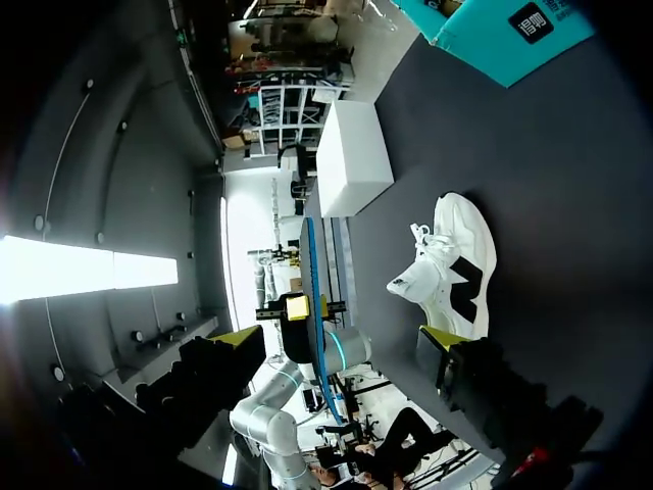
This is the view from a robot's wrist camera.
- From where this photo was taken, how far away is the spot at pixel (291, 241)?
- approx. 4.131 m
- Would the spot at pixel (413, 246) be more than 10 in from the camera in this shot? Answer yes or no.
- yes
